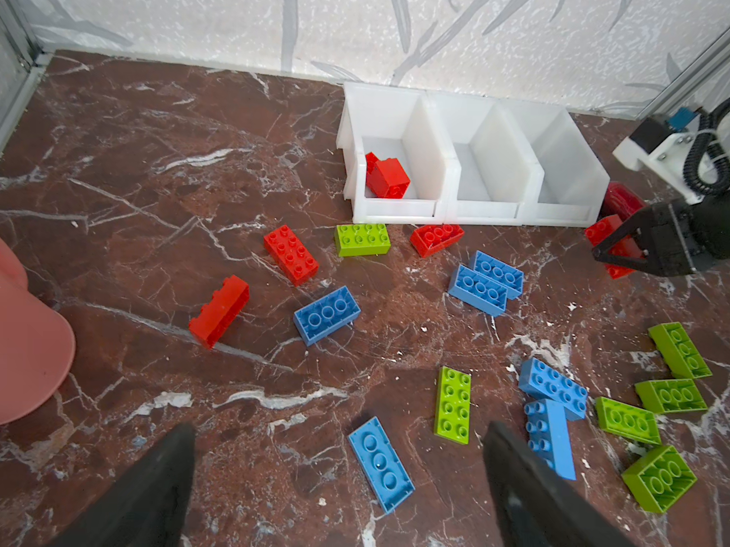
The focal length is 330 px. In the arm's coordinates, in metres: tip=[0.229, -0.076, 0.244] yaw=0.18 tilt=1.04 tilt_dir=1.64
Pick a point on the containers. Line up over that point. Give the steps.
Containers: at (471, 210)
Where the gripper would land: (283, 470)
Gap right in the image ≈ 0.220 m
Gap up in the image ≈ 0.271 m
Image right, in the arm's axes = (cos(yaw), sin(yaw)) = (cos(0.18), sin(0.18)) = (0.984, 0.179)
Image up, in the arm's axes = (-sin(yaw), cos(yaw)) = (-0.179, 0.984)
Move = gap right · image right + gap up · image up = 0.220 · (0.984, 0.179) + 0.271 · (-0.179, 0.984) = (0.168, 0.306) m
Goal = tip + move = (0.229, -0.076) + (0.168, 0.306) = (0.397, 0.230) m
Distance to move = √(0.168² + 0.306²) = 0.349 m
Lined up already (within 0.02 m)? 0.349 ≥ 0.02, so no
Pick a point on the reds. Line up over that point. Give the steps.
Reds: at (387, 179)
Where the gripper would land: (283, 470)
Gap right in the image ≈ 0.099 m
Gap up in the image ≈ 0.283 m
Image right, in the arm's axes = (cos(yaw), sin(yaw)) = (cos(0.18), sin(0.18)) = (0.984, 0.179)
Image up, in the arm's axes = (-sin(yaw), cos(yaw)) = (-0.179, 0.984)
Move = gap right · image right + gap up · image up = 0.099 · (0.984, 0.179) + 0.283 · (-0.179, 0.984) = (0.047, 0.296) m
Goal = tip + move = (0.229, -0.076) + (0.047, 0.296) = (0.276, 0.220) m
Distance to move = √(0.047² + 0.296²) = 0.300 m
Lined up already (within 0.02 m)? 0.300 ≥ 0.02, so no
